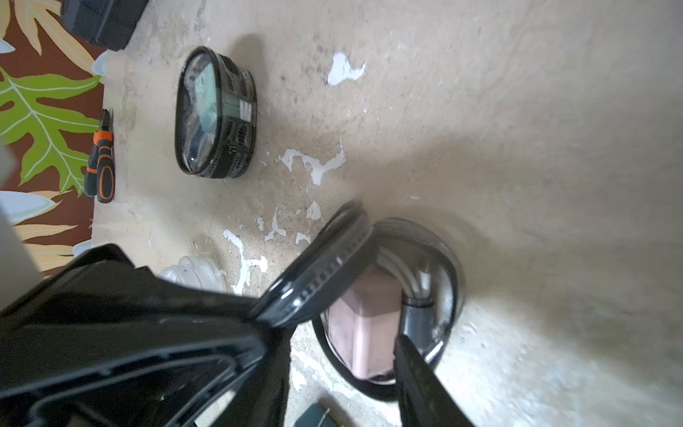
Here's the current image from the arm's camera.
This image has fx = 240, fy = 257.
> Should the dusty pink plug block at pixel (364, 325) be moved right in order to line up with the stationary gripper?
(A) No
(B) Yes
A
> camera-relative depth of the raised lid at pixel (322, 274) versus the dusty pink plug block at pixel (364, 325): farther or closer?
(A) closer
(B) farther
A
